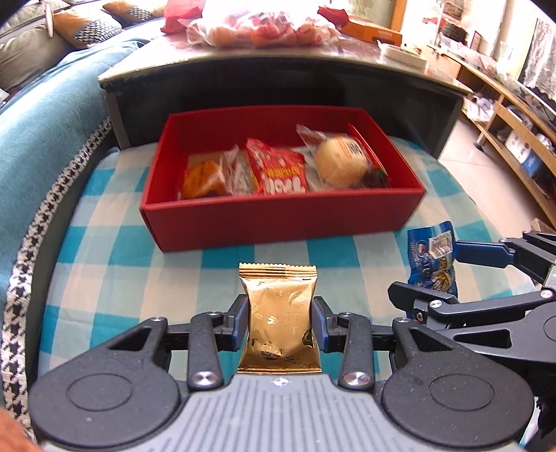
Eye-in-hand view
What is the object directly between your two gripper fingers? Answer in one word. Packet
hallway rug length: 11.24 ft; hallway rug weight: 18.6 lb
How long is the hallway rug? The hallway rug is 11.24 ft long.
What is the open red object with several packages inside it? A storage box
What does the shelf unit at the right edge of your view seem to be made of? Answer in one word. Wood
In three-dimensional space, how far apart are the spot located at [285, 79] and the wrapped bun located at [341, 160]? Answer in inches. 6.7
